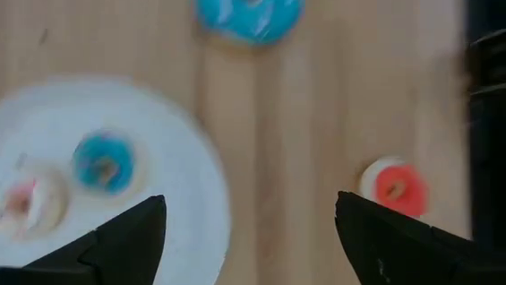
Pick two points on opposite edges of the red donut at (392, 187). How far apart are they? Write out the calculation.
Physical span: about 4.8 cm
Opposite edges: (365, 171), (426, 197)
Apparent span = sqrt((426 - 365)^2 + (197 - 171)^2) = 66 px
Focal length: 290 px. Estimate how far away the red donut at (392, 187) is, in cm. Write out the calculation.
Depth = focal length * physical span / apparent span = 290 * 4.8 / 66 = 21.1 cm
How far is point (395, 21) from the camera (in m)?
0.25
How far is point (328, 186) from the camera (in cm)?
23.4
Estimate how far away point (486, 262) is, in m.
0.06
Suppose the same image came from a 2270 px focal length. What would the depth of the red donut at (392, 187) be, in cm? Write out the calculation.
Depth = focal length * physical span / apparent span = 2270 * 4.8 / 66 = 165.1 cm
